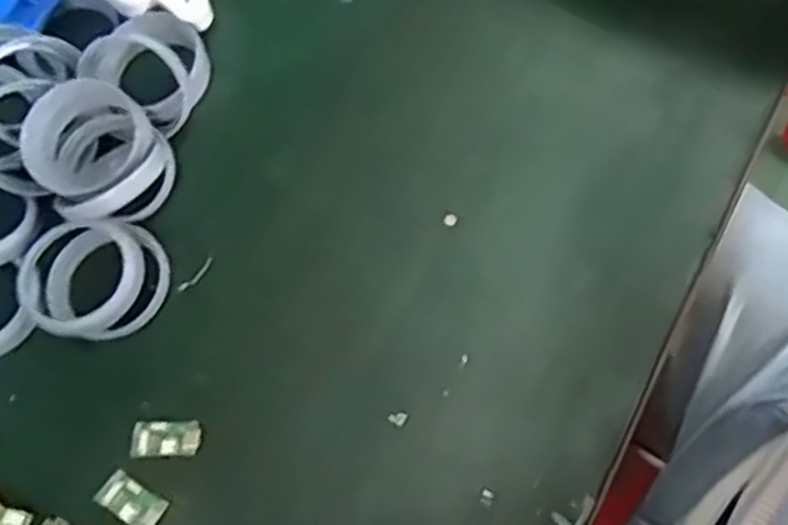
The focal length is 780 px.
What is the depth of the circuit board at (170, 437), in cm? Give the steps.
Endpoints: (130, 440), (203, 439)
True size ≈ 3.4 cm
Size in the image = √((203 − 130)² + (440 − 439)²) = 73 px
Depth = focal length × true size ÷ size in the image = 780 × 3.4 ÷ 73 = 36.3 cm
